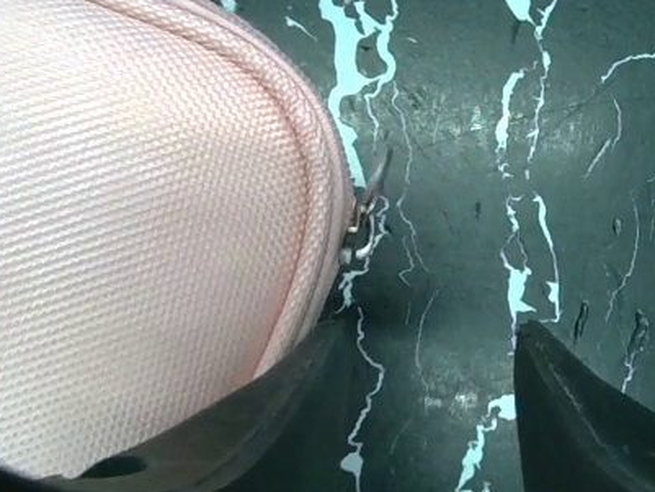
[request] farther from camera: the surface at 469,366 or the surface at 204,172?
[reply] The surface at 469,366
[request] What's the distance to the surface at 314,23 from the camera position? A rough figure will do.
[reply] 225 millimetres
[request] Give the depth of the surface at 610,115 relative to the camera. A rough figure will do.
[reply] 226 millimetres
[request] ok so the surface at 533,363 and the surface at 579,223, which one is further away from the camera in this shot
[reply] The surface at 579,223
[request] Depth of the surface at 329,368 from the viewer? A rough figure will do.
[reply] 118 millimetres
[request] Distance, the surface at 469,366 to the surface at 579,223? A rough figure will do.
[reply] 61 millimetres
